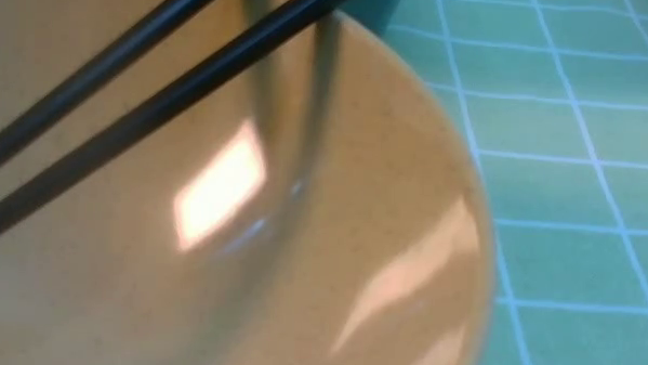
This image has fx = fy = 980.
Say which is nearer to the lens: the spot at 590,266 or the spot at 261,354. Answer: the spot at 261,354
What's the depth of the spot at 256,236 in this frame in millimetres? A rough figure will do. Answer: 268 millimeters
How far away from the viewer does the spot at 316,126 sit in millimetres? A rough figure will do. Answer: 267 millimeters
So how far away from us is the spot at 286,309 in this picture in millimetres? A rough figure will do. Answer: 251 millimeters
